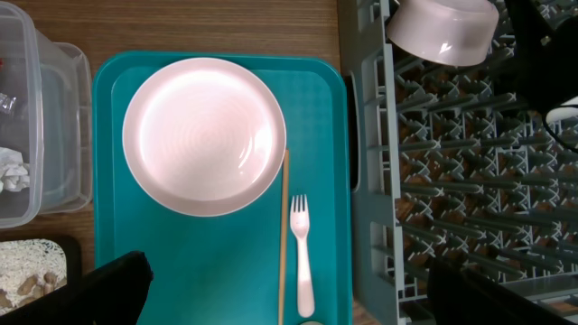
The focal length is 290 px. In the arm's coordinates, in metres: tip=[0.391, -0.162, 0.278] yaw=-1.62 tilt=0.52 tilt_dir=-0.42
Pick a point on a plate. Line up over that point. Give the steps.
Plate: at (205, 135)
Going straight down, the gripper lands at: (243, 196)
Offset right in the image ≈ -0.047 m
Offset up in the image ≈ 0.074 m
Image right, in the arm's axes = (cos(yaw), sin(yaw)) = (cos(-1.62), sin(-1.62)) = (-0.049, -0.999)
Image up, in the arm's axes = (-sin(yaw), cos(yaw)) = (0.999, -0.049)
Move = offset right × image right + offset up × image up = -0.047 × (-0.049, -0.999) + 0.074 × (0.999, -0.049) = (0.076, 0.043) m
New position = tip + move = (0.391, -0.162) + (0.076, 0.043) = (0.467, -0.119) m
Length of the move = √(0.076² + 0.043²) = 0.087 m
Lined up before moving (within 0.02 m)? 0.087 ≥ 0.02, so no
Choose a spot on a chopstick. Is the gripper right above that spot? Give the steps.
Chopstick: at (285, 159)
Going straight down, the gripper lands at: (243, 196)
Offset right in the image ≈ 0.053 m
Offset up in the image ≈ 0.047 m
Image right, in the arm's axes = (cos(yaw), sin(yaw)) = (cos(-1.62), sin(-1.62)) = (-0.049, -0.999)
Image up, in the arm's axes = (-sin(yaw), cos(yaw)) = (0.999, -0.049)
Move = offset right × image right + offset up × image up = 0.053 × (-0.049, -0.999) + 0.047 × (0.999, -0.049) = (0.044, -0.055) m
New position = tip + move = (0.391, -0.162) + (0.044, -0.055) = (0.435, -0.217) m
Length of the move = √(0.044² + (-0.055)²) = 0.070 m
Lined up (within 0.02 m)? 0.070 ≥ 0.02, so no
